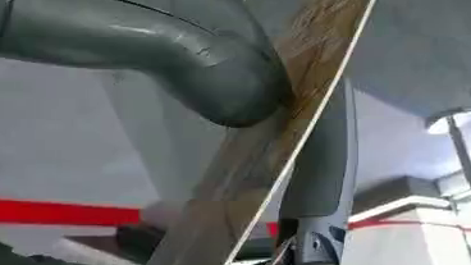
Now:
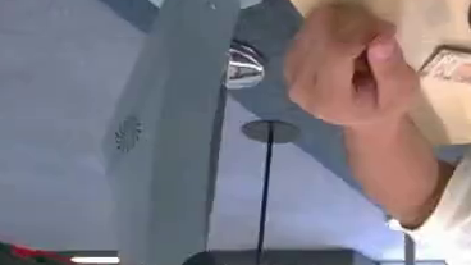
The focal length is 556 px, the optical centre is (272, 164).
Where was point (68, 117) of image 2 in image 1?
[78, 116]
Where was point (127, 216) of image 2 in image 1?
[147, 135]
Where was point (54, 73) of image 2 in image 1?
[45, 68]
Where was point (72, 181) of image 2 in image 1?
[108, 191]
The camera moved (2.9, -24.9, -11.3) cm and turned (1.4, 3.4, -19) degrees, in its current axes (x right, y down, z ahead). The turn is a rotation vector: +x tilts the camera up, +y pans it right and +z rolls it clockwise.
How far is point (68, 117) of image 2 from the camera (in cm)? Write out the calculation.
Match in image 1: (78, 116)
Lens distortion: small
Corrected for the turn = (78, 116) rotated by (-1.4, -3.4, 19) degrees = (66, 61)
Parallax in y = 61 − 117 = -56 px
Pixels from centre = 61 − 164 = -103 px
Depth = (focal length × move down − pixels from centre × move ahead) ÷ parallax = (556 × (-24.9) − (-103) × (-11.3)) ÷ (-56) = (-13844.4 − 1163.9) ÷ (-56) = -15008.3 ÷ (-56) = 268.0 cm
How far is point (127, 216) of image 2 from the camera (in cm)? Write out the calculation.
Match in image 1: (147, 135)
Lens distortion: small
Corrected for the turn = (147, 135) rotated by (-1.4, -3.4, 19) degrees = (127, 103)
Parallax in y = 103 − 216 = -113 px
Pixels from centre = 103 − 164 = -61 px
Depth = (focal length × move down − pixels from centre × move ahead) ÷ parallax = (556 × (-24.9) − (-61) × (-11.3)) ÷ (-113) = (-13844.4 − 689.3) ÷ (-113) = -14533.7 ÷ (-113) = 128.6 cm
